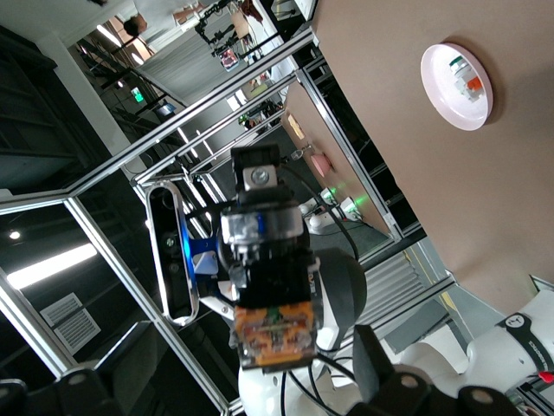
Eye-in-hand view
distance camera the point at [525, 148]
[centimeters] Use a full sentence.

The distance between the lens and the point at [525, 148] is 58.9 centimeters.

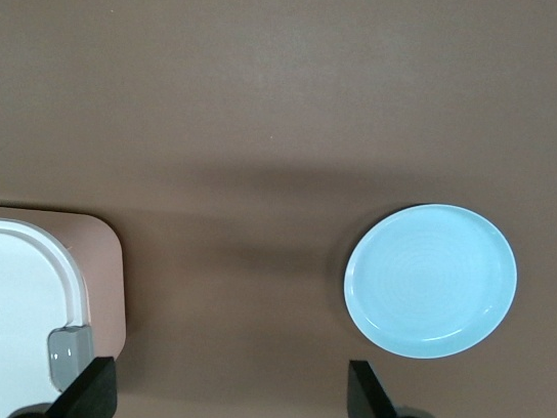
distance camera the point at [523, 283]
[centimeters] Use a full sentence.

The distance between the lens and the point at [523, 283] is 45.5 centimeters.

